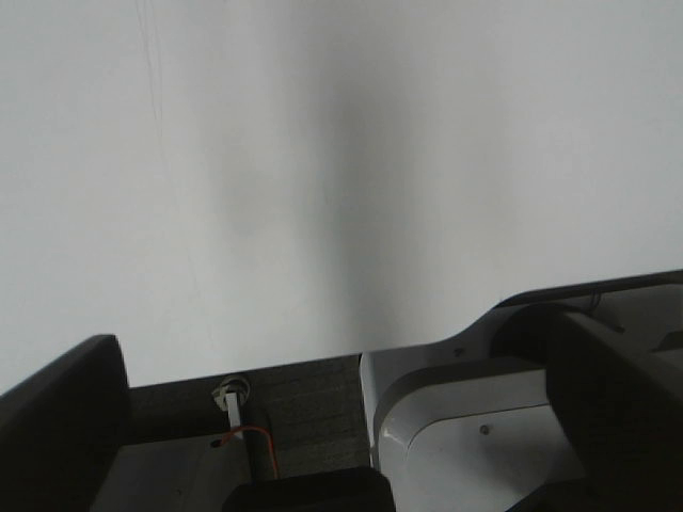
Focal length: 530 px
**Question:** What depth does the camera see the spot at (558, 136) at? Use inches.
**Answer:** Estimated at 12.1 in.

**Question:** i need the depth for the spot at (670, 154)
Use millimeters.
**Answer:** About 312 mm from the camera.

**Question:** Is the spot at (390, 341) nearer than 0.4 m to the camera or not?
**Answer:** yes

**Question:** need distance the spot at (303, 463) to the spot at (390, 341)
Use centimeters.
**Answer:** About 104.9 cm, straight-line.

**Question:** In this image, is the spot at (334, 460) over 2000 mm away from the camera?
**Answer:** no

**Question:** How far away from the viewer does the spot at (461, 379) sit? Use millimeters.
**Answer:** That's 538 mm.

